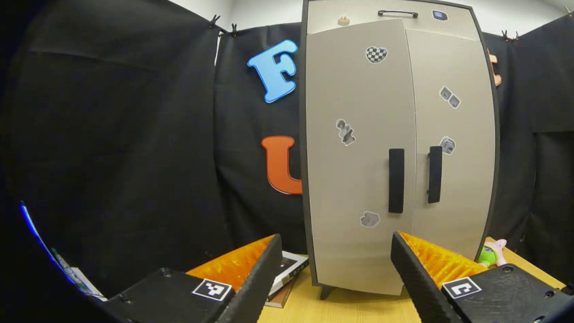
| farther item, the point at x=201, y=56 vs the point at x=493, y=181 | the point at x=201, y=56 |
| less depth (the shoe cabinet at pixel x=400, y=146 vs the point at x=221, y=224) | the shoe cabinet at pixel x=400, y=146 |
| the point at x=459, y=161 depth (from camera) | 36 centimetres |
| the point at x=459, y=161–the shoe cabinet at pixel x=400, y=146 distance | 17 centimetres |
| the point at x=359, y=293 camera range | 61 centimetres |
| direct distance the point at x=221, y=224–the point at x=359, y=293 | 72 centimetres |
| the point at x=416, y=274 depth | 9 centimetres |
